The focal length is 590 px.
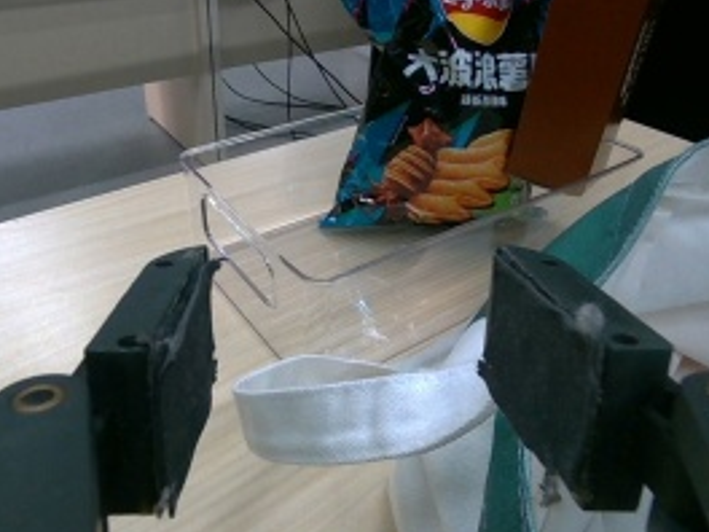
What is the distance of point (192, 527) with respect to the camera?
245 mm

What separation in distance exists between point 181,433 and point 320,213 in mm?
372

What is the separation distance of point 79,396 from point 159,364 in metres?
0.010

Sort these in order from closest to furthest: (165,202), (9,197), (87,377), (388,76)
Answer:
1. (87,377)
2. (388,76)
3. (165,202)
4. (9,197)

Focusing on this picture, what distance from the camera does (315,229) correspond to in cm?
43.3

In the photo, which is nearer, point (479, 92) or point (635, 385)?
point (635, 385)

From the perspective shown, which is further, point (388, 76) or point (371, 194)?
point (371, 194)

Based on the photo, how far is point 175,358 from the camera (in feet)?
0.249

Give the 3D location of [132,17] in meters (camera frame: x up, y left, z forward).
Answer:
(0.619, 0.553, 1.390)

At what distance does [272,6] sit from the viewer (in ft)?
5.164

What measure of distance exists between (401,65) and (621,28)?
0.118 meters

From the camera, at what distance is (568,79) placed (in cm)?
34.7

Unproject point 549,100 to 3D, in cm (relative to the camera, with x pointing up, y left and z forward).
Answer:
(10.0, -11.6, 35.9)

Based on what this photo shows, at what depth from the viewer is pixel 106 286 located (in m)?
0.362

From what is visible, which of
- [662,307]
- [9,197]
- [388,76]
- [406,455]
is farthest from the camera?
[9,197]

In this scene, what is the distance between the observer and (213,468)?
0.268 meters

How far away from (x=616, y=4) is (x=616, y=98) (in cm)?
5.1

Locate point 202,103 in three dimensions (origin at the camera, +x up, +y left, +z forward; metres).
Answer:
(0.484, 0.453, 1.692)

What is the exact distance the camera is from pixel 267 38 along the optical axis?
166.3cm

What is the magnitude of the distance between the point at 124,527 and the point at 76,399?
21.0cm

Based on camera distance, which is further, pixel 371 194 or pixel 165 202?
pixel 165 202

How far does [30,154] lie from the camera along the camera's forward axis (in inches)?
70.63

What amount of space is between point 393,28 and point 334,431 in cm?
24.6
